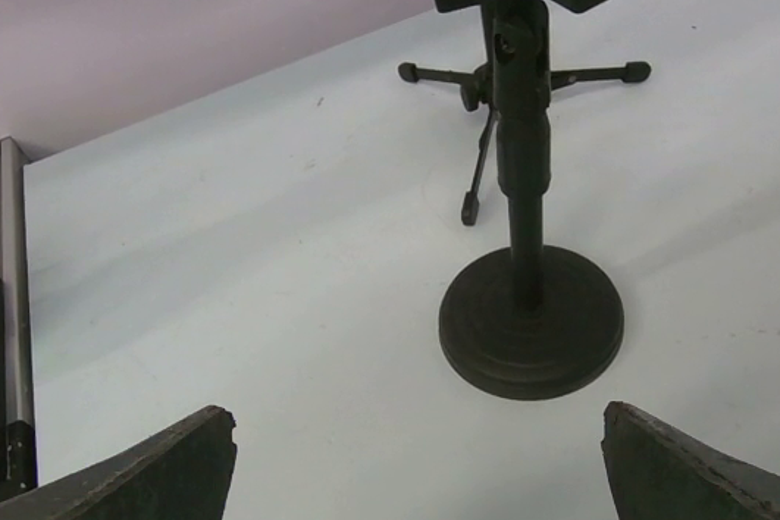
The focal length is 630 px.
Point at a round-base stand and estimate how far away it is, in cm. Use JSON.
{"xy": [529, 356], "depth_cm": 35.8}
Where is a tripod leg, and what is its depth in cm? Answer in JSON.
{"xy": [472, 210], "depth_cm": 44.5}
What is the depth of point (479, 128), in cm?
51.0
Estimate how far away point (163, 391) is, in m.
0.404
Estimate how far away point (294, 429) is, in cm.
37.1
